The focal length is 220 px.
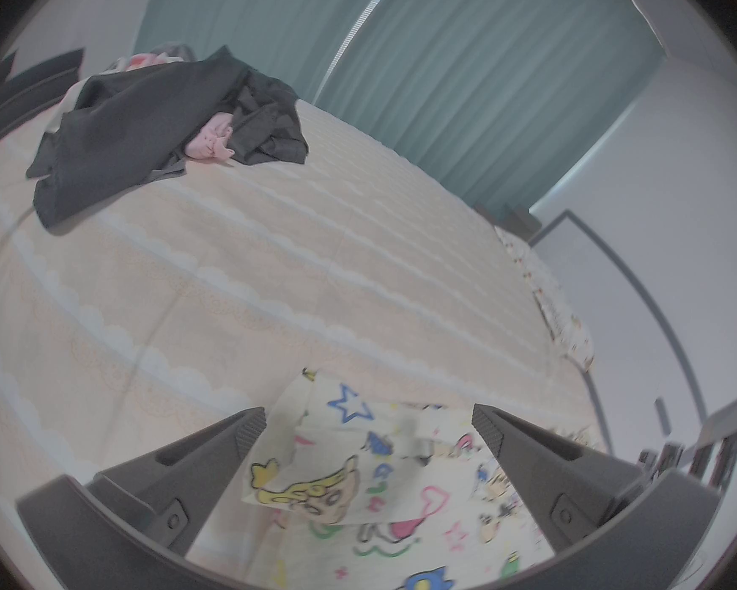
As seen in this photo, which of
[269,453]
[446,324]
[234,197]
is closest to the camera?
[269,453]

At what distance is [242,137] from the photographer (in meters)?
0.251

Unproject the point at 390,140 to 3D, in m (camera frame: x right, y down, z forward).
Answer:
(0.138, -0.949, 1.184)

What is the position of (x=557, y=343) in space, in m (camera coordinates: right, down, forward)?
(0.632, 0.154, 0.581)

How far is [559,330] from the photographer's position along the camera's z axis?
1.958 ft

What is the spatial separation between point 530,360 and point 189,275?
55.8 centimetres

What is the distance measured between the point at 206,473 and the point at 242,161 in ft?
1.142

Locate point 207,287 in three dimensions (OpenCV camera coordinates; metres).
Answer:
(-0.120, -0.007, 0.141)

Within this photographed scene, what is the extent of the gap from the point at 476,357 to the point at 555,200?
5.560 ft

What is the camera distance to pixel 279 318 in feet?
0.527

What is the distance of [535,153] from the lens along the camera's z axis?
1127mm

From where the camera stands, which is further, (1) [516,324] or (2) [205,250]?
(1) [516,324]

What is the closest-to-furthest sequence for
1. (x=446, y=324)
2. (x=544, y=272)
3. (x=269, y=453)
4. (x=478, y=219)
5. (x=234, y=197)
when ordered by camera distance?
(x=269, y=453) → (x=234, y=197) → (x=446, y=324) → (x=544, y=272) → (x=478, y=219)

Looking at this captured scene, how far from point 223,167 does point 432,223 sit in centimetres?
44.6

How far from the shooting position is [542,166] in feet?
3.890

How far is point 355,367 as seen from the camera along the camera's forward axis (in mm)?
169

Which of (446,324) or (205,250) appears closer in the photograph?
(205,250)

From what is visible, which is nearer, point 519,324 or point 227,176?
point 227,176

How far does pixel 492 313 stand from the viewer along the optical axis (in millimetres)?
399

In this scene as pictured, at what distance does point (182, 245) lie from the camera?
0.479 feet

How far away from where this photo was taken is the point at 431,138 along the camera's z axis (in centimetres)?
115.9

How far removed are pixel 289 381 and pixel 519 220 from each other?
1.775 metres
